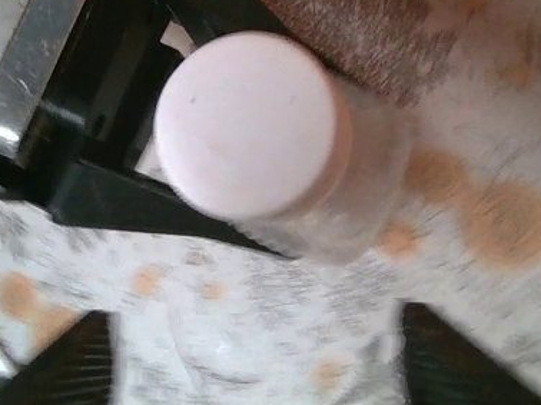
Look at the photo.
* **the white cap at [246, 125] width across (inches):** 1.6
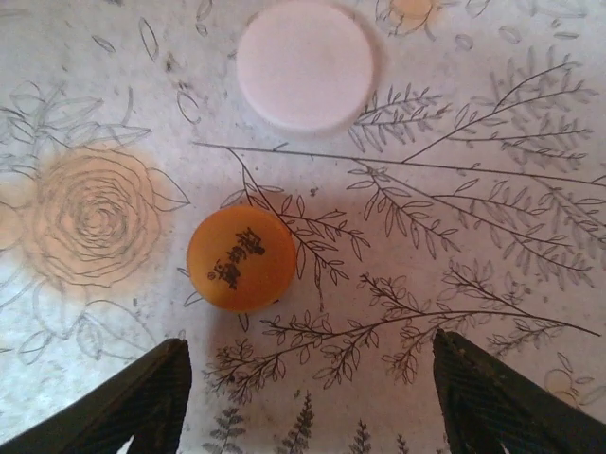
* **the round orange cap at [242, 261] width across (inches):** 1.1
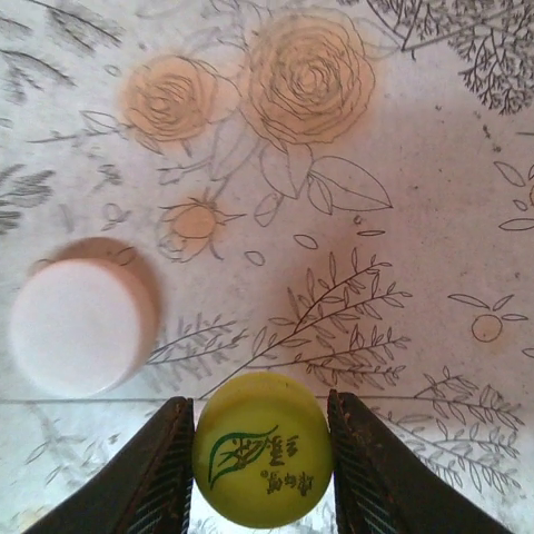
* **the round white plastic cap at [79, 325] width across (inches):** 1.6
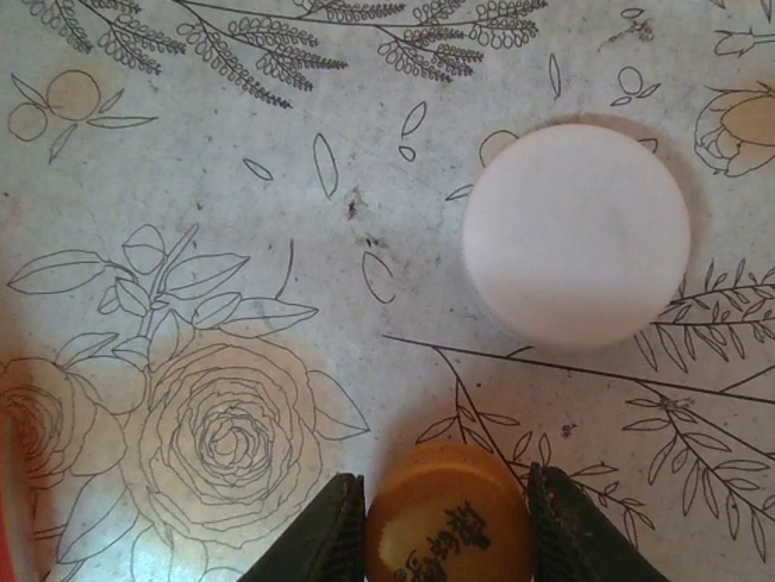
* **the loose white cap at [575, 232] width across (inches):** 1.5
